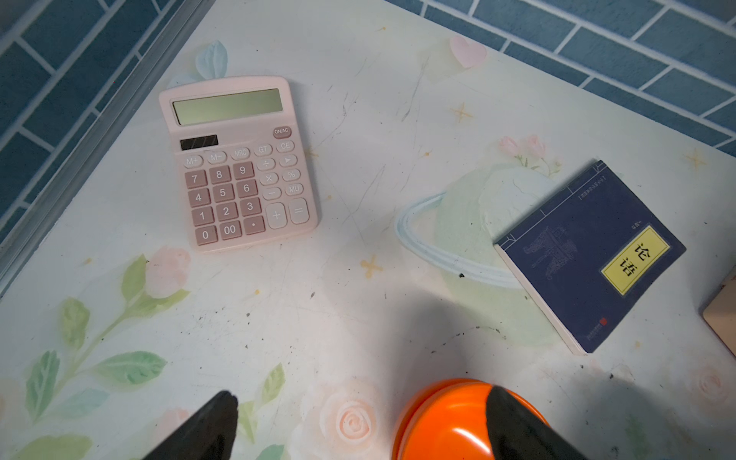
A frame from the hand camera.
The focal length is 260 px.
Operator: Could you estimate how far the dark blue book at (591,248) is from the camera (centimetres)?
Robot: 28 centimetres
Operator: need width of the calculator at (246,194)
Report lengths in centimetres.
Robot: 12 centimetres
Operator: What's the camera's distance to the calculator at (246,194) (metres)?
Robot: 0.24 metres
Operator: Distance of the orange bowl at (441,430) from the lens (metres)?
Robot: 0.21 metres
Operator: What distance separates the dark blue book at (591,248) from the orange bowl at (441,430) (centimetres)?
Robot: 24 centimetres
